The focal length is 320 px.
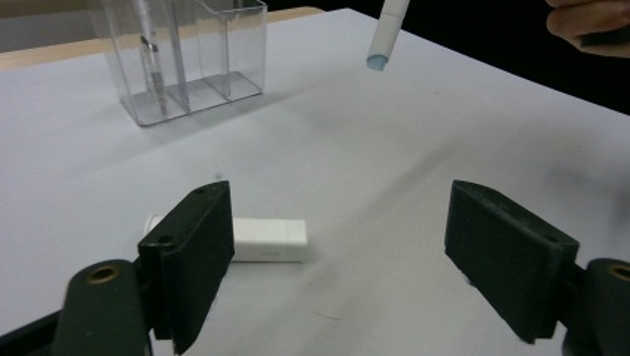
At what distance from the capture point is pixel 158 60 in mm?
245

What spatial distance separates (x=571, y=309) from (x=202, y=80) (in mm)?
285

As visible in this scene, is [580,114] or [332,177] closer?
[332,177]

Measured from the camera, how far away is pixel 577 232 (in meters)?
0.244

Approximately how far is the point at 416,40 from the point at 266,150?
381 mm

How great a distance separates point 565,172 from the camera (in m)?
0.300

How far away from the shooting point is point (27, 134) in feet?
0.817

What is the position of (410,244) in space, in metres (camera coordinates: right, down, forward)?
(0.064, 0.044, 0.216)

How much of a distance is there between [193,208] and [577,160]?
376 millimetres

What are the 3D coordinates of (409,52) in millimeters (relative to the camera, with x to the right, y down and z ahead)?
(140, -187, 477)

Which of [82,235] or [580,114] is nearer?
[82,235]

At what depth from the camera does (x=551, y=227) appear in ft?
0.237

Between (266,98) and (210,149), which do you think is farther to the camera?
(266,98)

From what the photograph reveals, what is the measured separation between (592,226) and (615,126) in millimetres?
215

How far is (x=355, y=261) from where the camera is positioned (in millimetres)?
201

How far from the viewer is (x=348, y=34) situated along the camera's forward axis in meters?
0.504

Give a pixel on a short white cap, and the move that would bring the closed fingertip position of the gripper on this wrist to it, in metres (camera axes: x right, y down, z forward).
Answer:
(271,239), offset (-0.034, 0.027, 0.068)

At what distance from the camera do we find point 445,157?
0.968 ft
